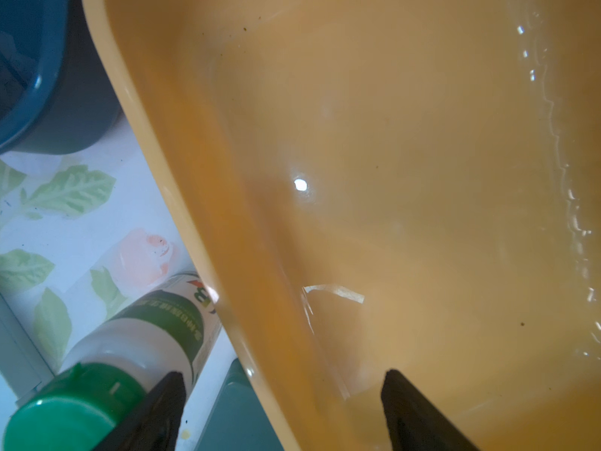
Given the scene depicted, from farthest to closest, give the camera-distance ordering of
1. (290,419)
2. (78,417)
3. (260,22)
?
(260,22) > (290,419) > (78,417)

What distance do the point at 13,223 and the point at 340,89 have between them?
231mm

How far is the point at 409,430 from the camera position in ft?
0.246

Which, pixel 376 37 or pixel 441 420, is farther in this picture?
pixel 376 37

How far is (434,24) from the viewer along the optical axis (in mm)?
166

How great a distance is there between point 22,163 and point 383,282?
253 mm

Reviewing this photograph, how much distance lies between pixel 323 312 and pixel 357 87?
142 mm

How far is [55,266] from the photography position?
0.161m

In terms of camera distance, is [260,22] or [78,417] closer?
[78,417]

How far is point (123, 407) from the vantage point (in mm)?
70

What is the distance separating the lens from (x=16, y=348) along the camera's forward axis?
6.00 inches

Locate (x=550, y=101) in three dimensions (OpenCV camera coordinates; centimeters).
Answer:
(16.0, -7.4, 17.9)

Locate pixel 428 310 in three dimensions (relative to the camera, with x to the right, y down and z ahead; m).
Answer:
(0.092, 0.058, 0.189)

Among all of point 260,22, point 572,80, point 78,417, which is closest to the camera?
point 78,417

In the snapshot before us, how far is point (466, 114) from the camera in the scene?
0.175 meters

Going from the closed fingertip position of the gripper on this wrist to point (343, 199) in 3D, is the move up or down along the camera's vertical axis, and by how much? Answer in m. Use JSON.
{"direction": "up", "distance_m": 0.070}

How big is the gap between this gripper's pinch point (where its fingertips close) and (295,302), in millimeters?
85

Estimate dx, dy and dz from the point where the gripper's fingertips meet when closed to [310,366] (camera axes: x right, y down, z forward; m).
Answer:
(0.013, 0.041, 0.087)

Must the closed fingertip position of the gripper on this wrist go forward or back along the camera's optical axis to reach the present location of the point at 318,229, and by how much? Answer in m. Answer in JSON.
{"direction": "forward", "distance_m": 0.081}

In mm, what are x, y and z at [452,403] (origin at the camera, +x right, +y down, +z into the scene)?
(117, 129, 201)

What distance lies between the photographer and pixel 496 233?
0.613 ft

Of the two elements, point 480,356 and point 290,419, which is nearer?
point 290,419

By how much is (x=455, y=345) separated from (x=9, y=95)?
13.37 inches

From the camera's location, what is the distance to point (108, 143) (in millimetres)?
156

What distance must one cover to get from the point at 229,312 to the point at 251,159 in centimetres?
9.4

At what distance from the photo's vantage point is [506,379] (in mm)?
202

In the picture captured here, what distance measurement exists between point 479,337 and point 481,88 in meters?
0.162
